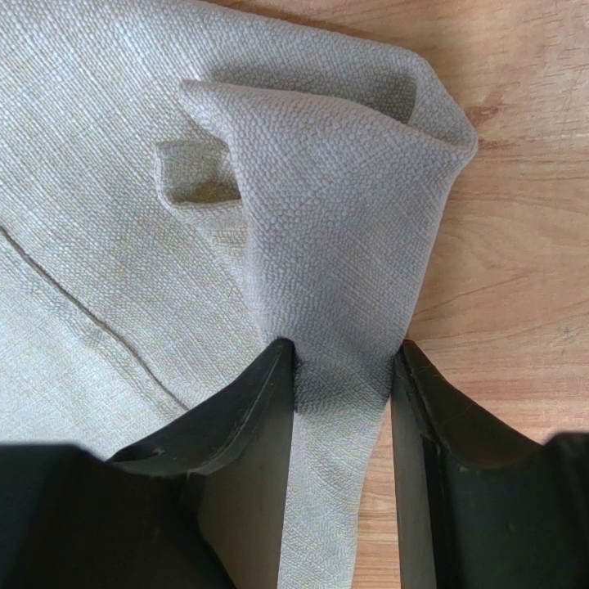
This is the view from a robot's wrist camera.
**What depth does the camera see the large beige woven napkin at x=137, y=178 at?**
The camera is 13.5 cm from the large beige woven napkin at x=137, y=178.

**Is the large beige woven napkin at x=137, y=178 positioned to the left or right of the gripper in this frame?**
Left, judging by the image.

